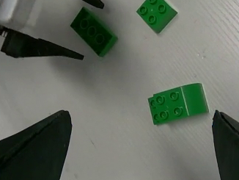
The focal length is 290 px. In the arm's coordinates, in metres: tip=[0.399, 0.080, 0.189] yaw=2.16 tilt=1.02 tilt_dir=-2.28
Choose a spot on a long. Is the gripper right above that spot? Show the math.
Long: at (94, 31)
Where the gripper would land: (211, 114)
Gap right in the image ≈ -0.145 m
Gap up in the image ≈ 0.100 m
Image right, in the arm's axes = (cos(yaw), sin(yaw)) = (cos(2.16), sin(2.16)) = (-0.556, 0.831)
Image up, in the arm's axes = (-sin(yaw), cos(yaw)) = (-0.831, -0.556)
Move = gap right × image right + gap up × image up = -0.145 × (-0.556, 0.831) + 0.100 × (-0.831, -0.556) = (-0.002, -0.176) m
New position = tip + move = (0.399, 0.080) + (-0.002, -0.176) = (0.397, -0.096) m
Distance to move = √((-0.002)² + (-0.176)²) = 0.176 m
Lined up (within 0.02 m)? 0.176 ≥ 0.02, so no
